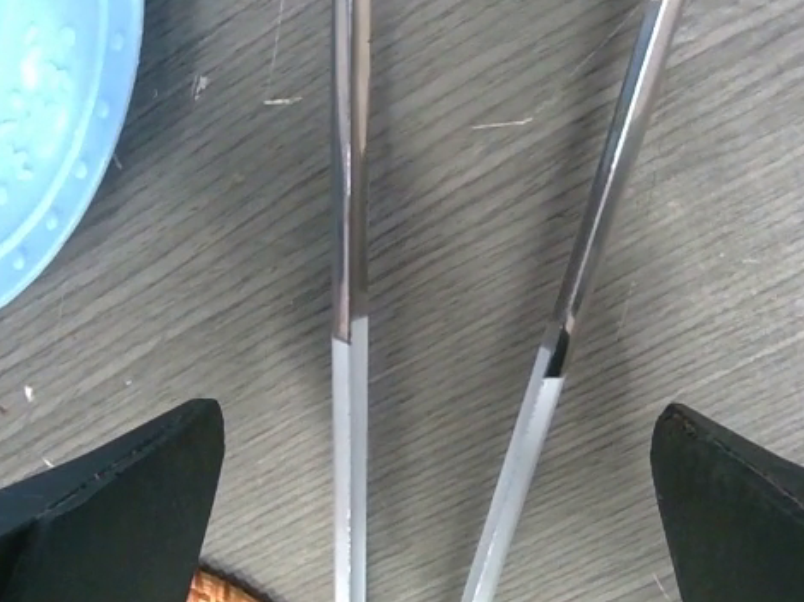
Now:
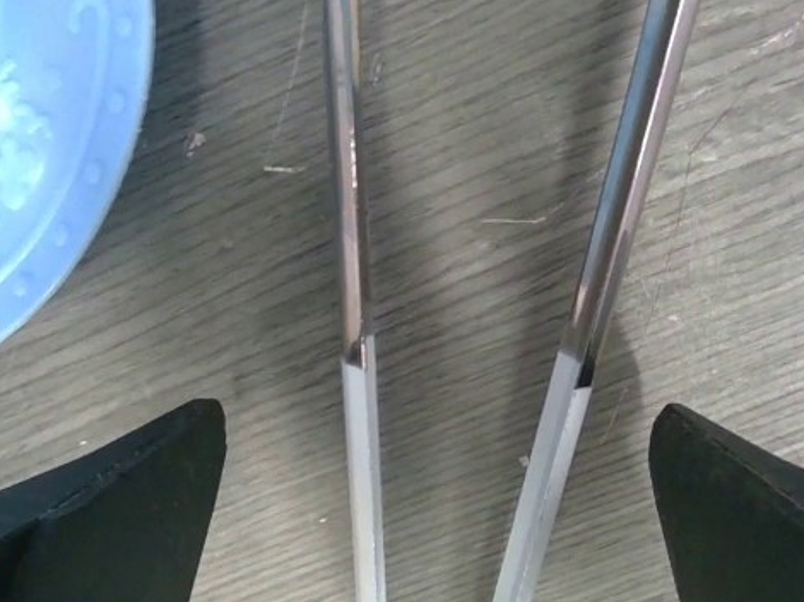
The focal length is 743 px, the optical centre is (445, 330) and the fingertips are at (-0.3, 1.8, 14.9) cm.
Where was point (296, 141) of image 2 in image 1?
[291, 72]
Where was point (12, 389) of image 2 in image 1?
[64, 336]
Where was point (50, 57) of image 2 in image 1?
[63, 16]
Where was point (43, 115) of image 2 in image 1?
[62, 69]
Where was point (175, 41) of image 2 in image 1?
out of view
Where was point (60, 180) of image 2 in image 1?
[79, 122]
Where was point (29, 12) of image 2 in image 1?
out of view
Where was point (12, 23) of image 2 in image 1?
out of view
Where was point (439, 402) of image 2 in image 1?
[450, 312]
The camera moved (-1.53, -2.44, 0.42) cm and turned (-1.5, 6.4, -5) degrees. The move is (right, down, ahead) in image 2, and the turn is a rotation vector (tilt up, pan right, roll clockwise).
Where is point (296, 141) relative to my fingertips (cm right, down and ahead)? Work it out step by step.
Same point in image 1: (291, 72)
Lens distortion: small
With the camera's turn undone = (291, 72) rotated by (1.5, -6.4, 5) degrees = (225, 26)
Parallax in y = 26 - 141 = -115 px
Pixels from centre = 26 - 330 = -304 px
Depth = (focal length * move down - pixels from centre * move ahead) / parallax = (743 * (-2.44) - (-304) * 0.42) / (-115) = (-1812.92 - (-127.68)) / (-115) = -1685.24 / (-115) = 14.7 cm
Right of the camera = (x - centre x) * depth / focal length = (296 - 445) * 14.7 / 743 = -2.9 cm
Down from the camera = (y - centre y) * depth / focal length = (141 - 330) * 14.7 / 743 = -3.7 cm
From the fingertips = (right, down, depth) - fingertips = (-2.9, -3.7, 14.7) - (-0.3, 1.8, 14.9) = (-2.6, -5.5, -0.2) cm
Between the fingers? no
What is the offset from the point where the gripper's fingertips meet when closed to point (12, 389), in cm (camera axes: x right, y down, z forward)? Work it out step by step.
Same point in image 1: (64, 336)
Lens distortion: small
With the camera's turn undone = (64, 336) rotated by (1.5, -6.4, 5) degrees = (-46, 277)
Parallax in y = 277 - 389 = -112 px
Pixels from centre = 277 - 330 = -53 px
Depth = (focal length * move down - pixels from centre * move ahead) / parallax = (743 * (-2.44) - (-53) * 0.42) / (-112) = (-1812.92 - (-22.26)) / (-112) = -1790.66 / (-112) = 16.0 cm
Right of the camera = (x - centre x) * depth / focal length = (12 - 445) * 16.0 / 743 = -9.3 cm
Down from the camera = (y - centre y) * depth / focal length = (389 - 330) * 16.0 / 743 = 1.3 cm
From the fingertips = (right, down, depth) - fingertips = (-9.3, 1.3, 16.0) - (-0.3, 1.8, 14.9) = (-9.0, -0.5, 1.1) cm
Between the fingers? no
